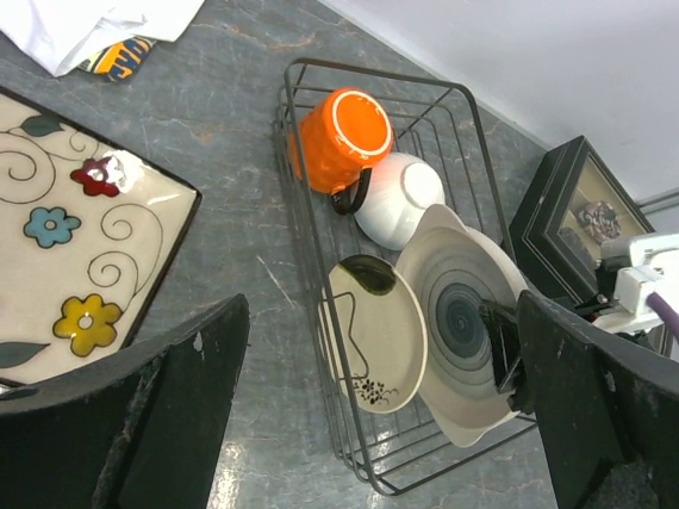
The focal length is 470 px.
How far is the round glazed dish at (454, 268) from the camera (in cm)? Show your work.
Real span ≈ 18.6 cm
Edge pixels: (449, 209), (489, 428)
Span in pixels = √((489 - 449)² + (428 - 209)²) = 223 px
Depth = focal length × real span / span in pixels = 470 × 18.6 / 223 = 39.2 cm
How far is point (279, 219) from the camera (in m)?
0.510
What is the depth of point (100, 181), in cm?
41.0
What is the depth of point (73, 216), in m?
0.393
